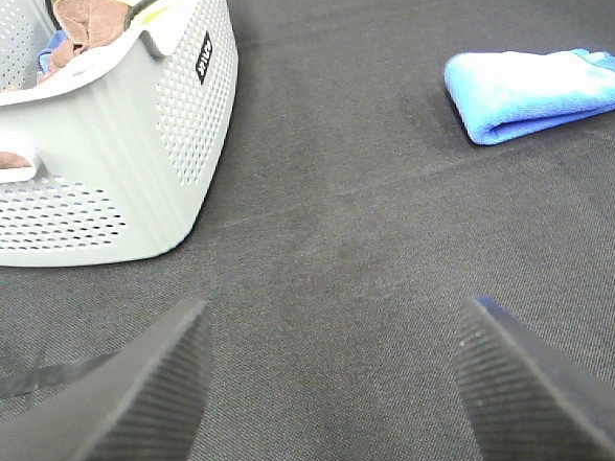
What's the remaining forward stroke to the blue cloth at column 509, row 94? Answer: Around 365 millimetres
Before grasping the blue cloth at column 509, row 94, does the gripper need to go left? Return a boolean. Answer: False
